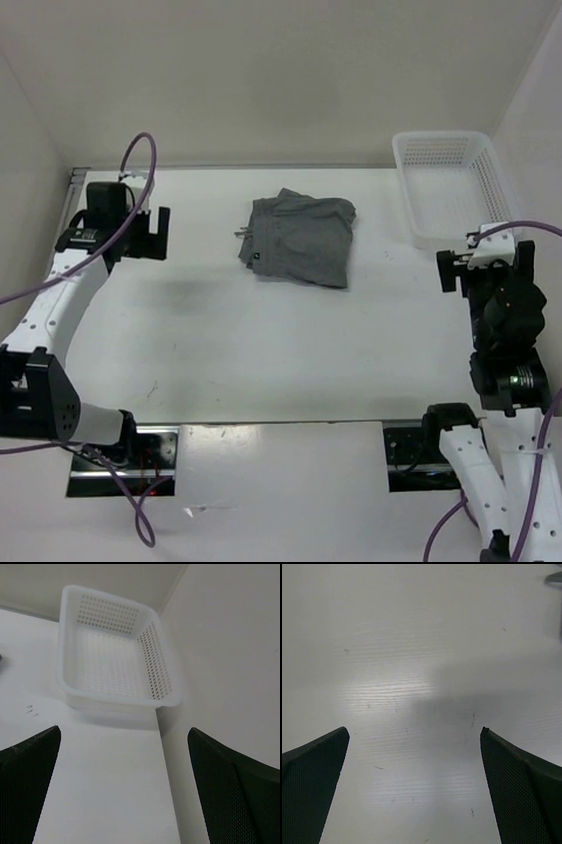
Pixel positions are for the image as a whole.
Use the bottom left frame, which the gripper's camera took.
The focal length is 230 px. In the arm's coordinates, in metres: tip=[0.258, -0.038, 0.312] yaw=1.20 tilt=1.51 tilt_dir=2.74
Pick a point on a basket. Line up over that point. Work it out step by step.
Basket: pixel (115, 701)
Going straight down, the gripper lands at: (65, 814)
Error right in the picture ≈ 0.050 m
Error up in the picture ≈ 0.183 m
Picture right, in the arm's axes = (cos(yaw), sin(yaw)) = (cos(1.20), sin(1.20)) = (0.362, 0.932)
Picture up, in the arm's axes = (-sin(yaw), cos(yaw)) = (-0.932, 0.362)
Move = error right · picture right + error up · picture up = 0.050 · (0.362, 0.932) + 0.183 · (-0.932, 0.362) = (-0.152, 0.113) m
New position = tip + move = (0.258, -0.038) + (-0.152, 0.113) = (0.106, 0.075) m
Length of the move = √((-0.152)² + 0.113²) = 0.189 m
Lined up before the move (within 0.02 m)? 0.189 ≥ 0.02, so no
